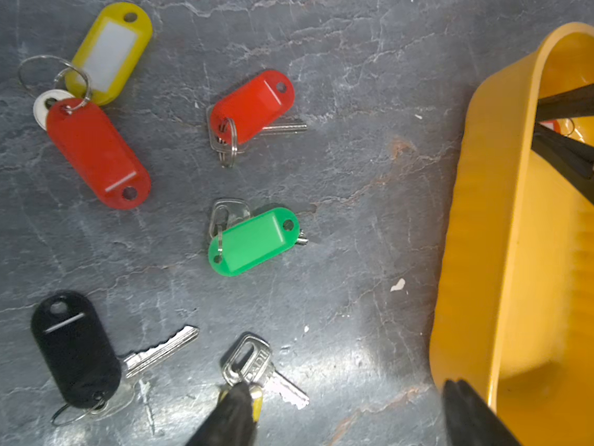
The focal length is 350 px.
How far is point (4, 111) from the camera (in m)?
0.144
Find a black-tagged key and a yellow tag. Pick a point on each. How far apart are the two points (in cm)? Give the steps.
Black-tagged key: at (85, 367), depth ≈ 15.1 cm
Yellow tag: at (109, 53), depth ≈ 15.4 cm
Difference in the image plane ≈ 12.8 cm
Depth difference = 15.4 - 15.1 = 0.3 cm
Total distance = sqrt(difference in the image plane^2 + depth difference^2) = sqrt(12.8^2 + 0.3^2) = 12.8 cm
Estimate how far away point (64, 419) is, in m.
0.151
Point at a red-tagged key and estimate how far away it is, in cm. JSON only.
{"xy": [85, 135], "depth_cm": 14.8}
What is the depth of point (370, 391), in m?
0.216
